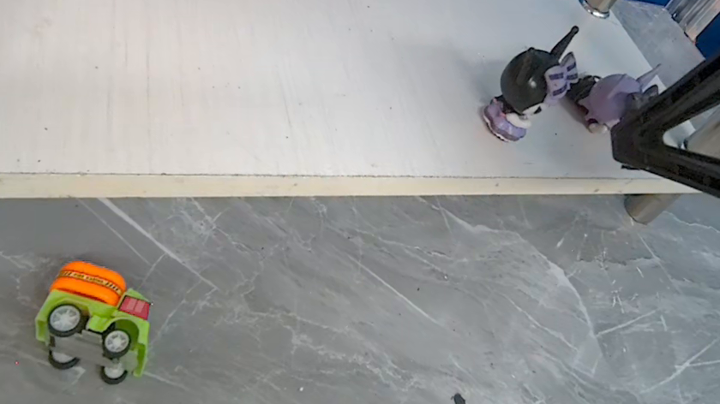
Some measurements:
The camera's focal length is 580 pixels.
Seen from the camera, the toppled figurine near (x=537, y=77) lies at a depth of 31.5 centimetres.
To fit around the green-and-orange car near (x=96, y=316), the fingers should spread 4.4 centimetres.
